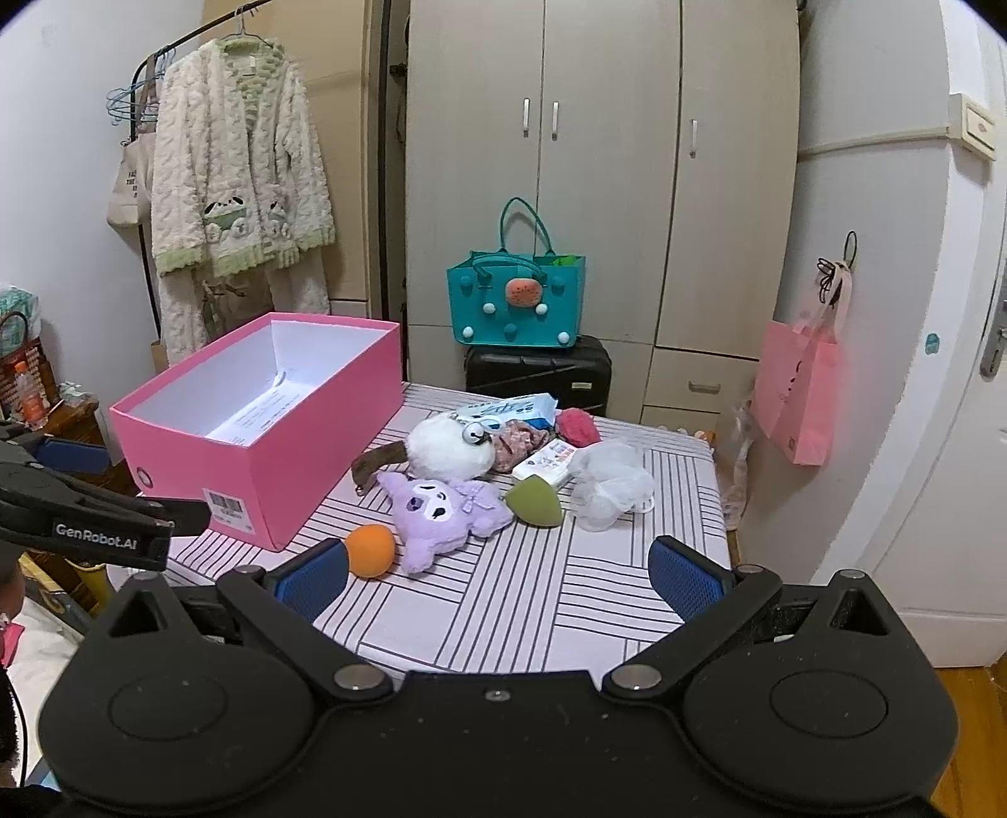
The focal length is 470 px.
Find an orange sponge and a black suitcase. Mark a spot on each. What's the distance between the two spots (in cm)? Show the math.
Orange sponge: at (372, 543), depth ≈ 33.8 cm
Black suitcase: at (574, 376), depth ≈ 107.7 cm
Gap across the image ≈ 35.4 cm
Depth gap = 107.7 − 33.8 = 73.9 cm
Total distance = √(gap across the image² + depth gap²) = √(35.4² + 73.9²) = 81.9 cm
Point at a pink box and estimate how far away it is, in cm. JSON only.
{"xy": [260, 438], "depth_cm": 31.5}
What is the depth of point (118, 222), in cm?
101.2
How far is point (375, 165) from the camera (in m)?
1.20
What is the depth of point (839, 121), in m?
0.68
